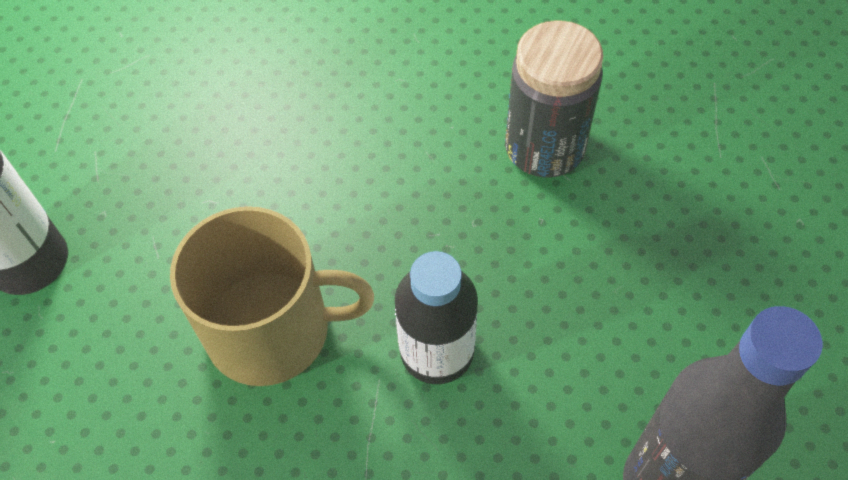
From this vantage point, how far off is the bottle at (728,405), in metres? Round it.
Approximately 0.43 m.
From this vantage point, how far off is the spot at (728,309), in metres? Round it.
Approximately 0.65 m.
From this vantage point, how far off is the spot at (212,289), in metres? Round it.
Approximately 0.64 m.
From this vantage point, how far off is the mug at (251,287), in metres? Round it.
Approximately 0.66 m.
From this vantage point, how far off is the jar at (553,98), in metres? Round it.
Approximately 0.62 m.
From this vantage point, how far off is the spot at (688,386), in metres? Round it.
Approximately 0.45 m.
